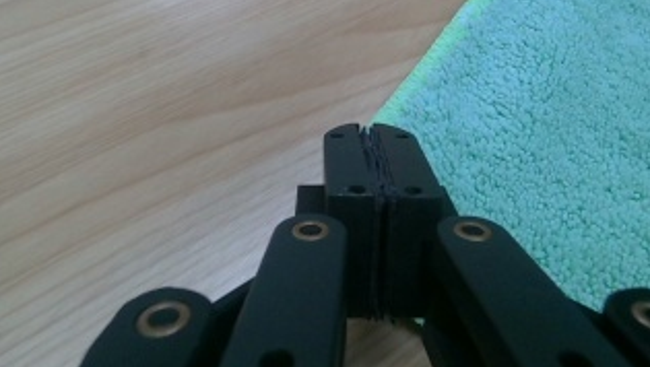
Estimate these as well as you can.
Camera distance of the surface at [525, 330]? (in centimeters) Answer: 5.3
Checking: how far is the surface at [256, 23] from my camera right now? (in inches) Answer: 5.4
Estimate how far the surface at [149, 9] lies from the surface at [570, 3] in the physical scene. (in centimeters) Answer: 13.0
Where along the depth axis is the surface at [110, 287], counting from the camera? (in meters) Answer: 0.104
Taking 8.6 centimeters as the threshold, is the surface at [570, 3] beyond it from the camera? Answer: Yes
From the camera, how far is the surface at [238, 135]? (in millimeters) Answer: 121
